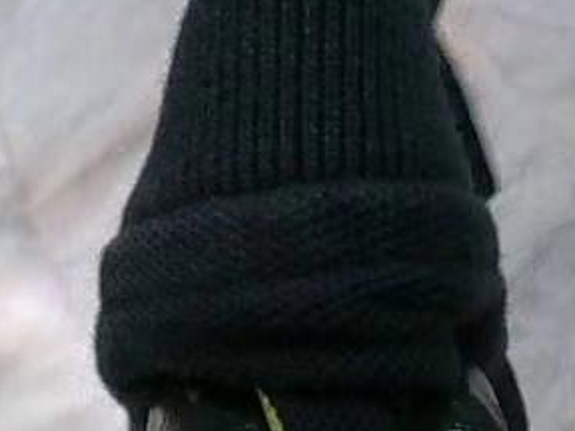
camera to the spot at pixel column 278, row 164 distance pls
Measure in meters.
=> 0.081
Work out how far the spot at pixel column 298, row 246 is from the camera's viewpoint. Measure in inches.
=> 3.0
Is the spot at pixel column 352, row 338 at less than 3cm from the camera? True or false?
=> false
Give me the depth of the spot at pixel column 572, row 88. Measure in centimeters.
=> 108.8
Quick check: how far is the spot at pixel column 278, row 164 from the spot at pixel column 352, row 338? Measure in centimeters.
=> 1.9
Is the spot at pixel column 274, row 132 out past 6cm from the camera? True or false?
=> true
